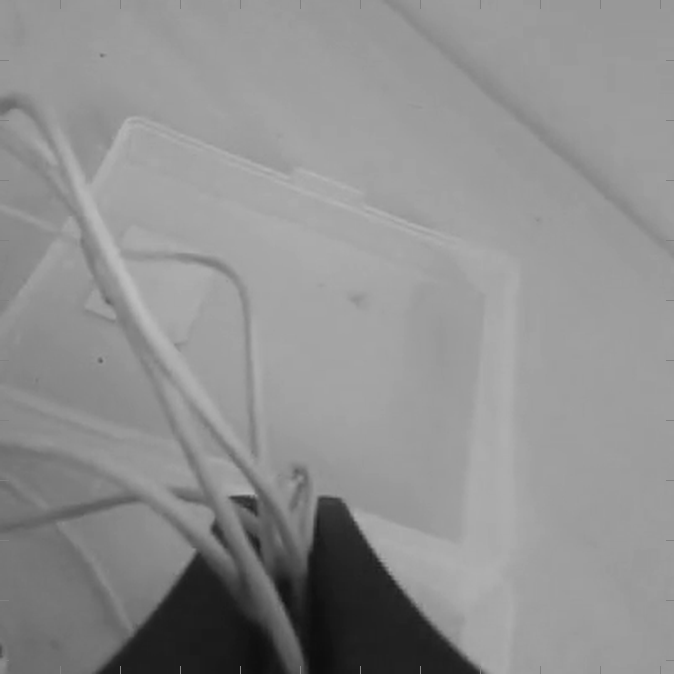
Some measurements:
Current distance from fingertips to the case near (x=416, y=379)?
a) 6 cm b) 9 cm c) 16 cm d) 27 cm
b) 9 cm
